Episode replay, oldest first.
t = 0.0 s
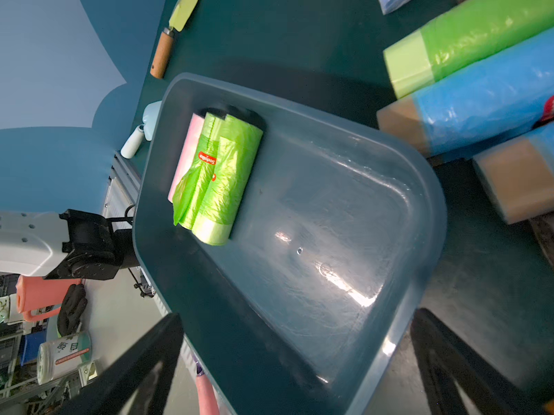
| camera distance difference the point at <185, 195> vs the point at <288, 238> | 0.043 metres. |
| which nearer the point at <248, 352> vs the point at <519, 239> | The point at <519, 239>. |
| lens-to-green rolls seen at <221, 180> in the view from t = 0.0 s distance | 0.282 metres. |
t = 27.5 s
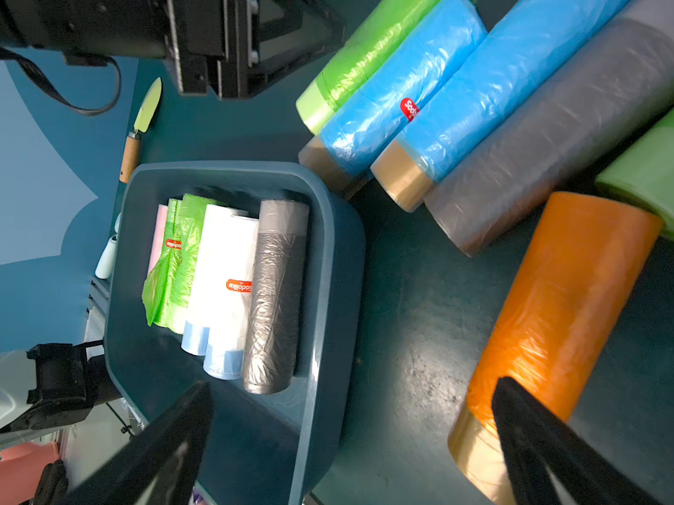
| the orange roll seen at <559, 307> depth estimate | 0.135 metres. |
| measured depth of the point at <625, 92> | 0.125 metres. |
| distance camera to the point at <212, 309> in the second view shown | 0.289 metres. |
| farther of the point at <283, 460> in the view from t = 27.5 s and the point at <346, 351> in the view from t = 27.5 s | The point at <283, 460> in the view from t = 27.5 s. |
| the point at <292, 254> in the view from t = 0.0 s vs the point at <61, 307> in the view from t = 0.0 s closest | The point at <292, 254> in the view from t = 0.0 s. |
